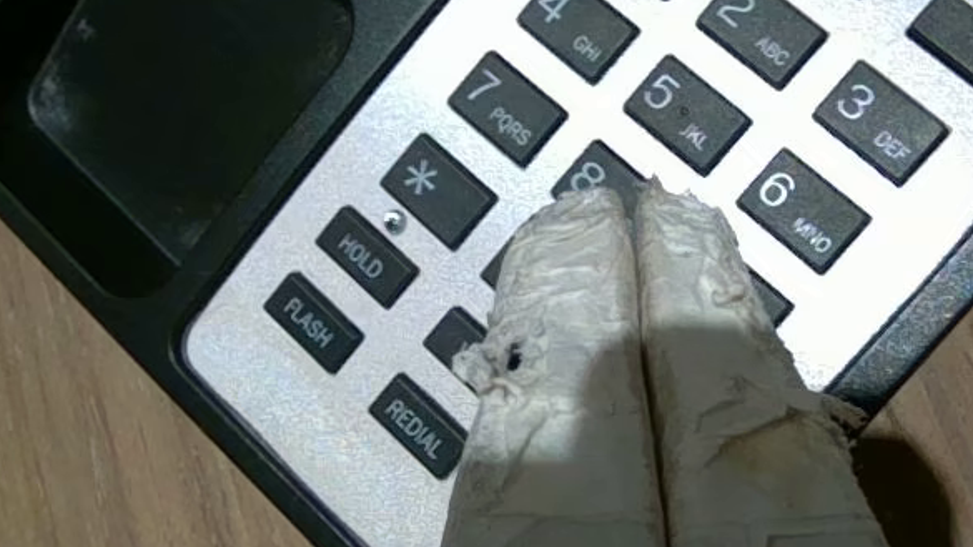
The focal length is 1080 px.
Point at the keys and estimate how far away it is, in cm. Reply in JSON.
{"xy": [689, 87], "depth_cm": 14.3}
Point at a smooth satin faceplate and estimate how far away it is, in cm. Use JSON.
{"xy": [443, 82], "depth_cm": 15.3}
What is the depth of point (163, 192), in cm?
17.7
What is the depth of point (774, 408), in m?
0.081
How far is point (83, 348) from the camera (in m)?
0.198
